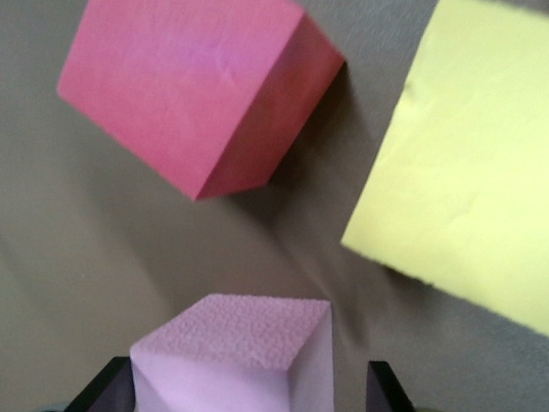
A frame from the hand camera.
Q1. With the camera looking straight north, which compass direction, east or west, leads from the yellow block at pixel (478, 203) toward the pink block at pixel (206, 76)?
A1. west

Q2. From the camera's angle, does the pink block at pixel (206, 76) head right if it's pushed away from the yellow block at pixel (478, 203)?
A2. no

